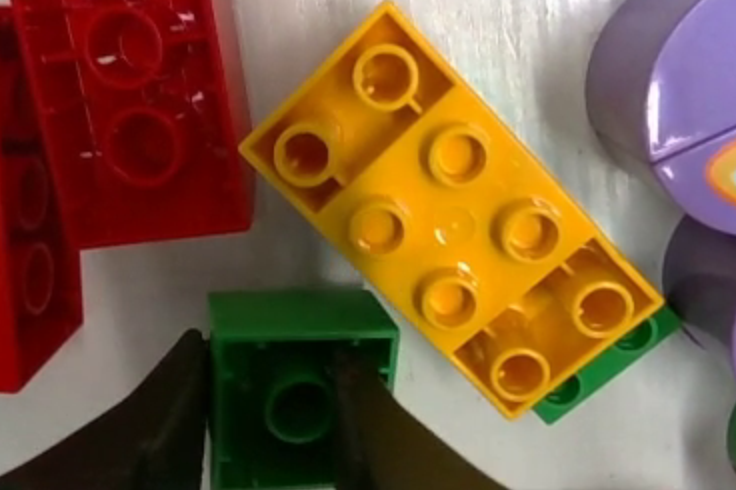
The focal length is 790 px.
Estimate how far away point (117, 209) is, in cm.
13.1
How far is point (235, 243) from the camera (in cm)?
15.4
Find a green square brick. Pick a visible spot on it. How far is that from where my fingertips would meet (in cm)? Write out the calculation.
Where the fingertips would meet: at (273, 353), depth ≈ 14.9 cm
Green square brick: at (277, 339), depth ≈ 13.3 cm
Ahead = object depth - fingertip depth = 13.3 - 14.9 = -1.6 cm
Right of the fingertips ≈ 0.1 cm
Down from the fingertips ≈ -0.4 cm
Total distance = √(ahead² + right² + down²) = √((-1.6)² + 0.1² + (-0.4)²) = 1.7 cm
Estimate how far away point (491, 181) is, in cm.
11.8
